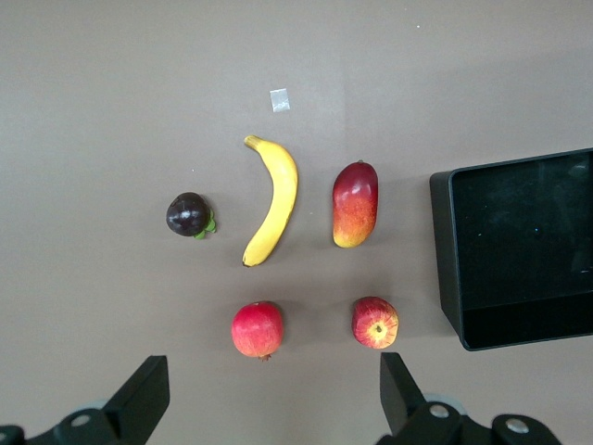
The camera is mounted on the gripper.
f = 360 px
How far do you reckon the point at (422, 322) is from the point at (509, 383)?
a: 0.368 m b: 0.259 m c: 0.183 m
c: 0.183 m

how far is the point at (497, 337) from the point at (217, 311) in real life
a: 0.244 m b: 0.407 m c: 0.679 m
b: 0.407 m

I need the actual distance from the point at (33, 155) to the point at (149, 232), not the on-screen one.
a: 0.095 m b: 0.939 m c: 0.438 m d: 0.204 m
d: 0.204 m

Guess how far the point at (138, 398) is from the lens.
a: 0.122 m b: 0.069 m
a: 0.122 m

